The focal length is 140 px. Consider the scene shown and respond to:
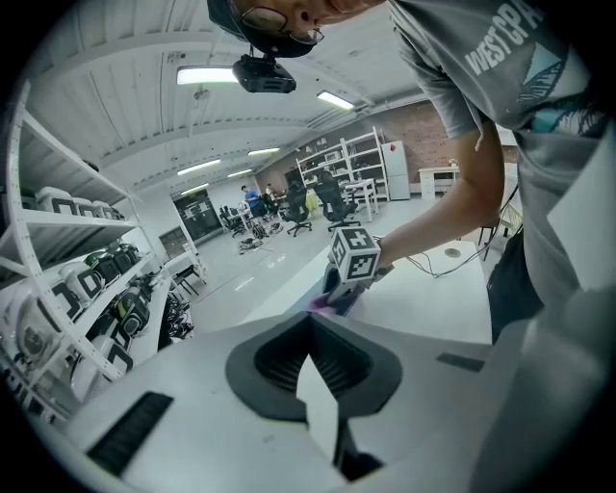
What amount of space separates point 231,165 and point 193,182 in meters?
1.597

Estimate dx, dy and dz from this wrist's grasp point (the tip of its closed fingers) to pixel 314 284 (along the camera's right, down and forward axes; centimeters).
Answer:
(1.6, 8.2, 35.3)

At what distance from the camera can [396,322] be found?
27.0 centimetres

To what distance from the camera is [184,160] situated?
9.684 feet

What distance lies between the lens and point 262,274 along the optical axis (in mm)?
2229

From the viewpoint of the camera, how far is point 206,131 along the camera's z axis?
2044 mm

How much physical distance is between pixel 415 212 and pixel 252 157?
5.719 metres

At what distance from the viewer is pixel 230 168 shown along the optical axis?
16.480 ft

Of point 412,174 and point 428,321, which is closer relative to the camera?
point 428,321

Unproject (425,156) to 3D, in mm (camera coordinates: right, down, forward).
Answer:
(3153, -2305, 2865)

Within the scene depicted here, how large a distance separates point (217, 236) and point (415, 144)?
24.661 feet

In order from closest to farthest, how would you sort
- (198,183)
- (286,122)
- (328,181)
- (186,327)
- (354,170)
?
(186,327) → (328,181) → (286,122) → (354,170) → (198,183)

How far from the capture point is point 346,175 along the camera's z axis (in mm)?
4272

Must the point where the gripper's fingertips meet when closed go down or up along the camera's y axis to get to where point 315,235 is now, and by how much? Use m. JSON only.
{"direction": "up", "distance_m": 0.216}

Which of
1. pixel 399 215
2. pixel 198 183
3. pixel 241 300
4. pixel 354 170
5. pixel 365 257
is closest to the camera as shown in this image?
pixel 365 257

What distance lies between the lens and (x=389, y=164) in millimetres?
3184

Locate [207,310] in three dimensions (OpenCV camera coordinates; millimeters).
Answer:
(-1406, 954, 1709)

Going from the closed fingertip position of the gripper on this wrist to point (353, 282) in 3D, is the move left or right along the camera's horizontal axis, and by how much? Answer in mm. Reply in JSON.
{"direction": "right", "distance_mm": 86}

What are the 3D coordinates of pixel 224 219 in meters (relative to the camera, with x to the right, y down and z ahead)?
(-3.276, -0.964, 5.300)

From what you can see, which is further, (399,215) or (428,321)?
(399,215)

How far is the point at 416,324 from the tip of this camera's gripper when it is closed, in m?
0.292

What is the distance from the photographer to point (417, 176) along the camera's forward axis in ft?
10.784

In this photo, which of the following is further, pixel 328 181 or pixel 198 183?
pixel 198 183

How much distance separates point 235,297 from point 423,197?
4592 millimetres

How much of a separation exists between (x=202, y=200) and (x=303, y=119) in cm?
470.1

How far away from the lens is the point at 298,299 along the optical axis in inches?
16.57

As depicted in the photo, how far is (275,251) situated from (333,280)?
2605mm
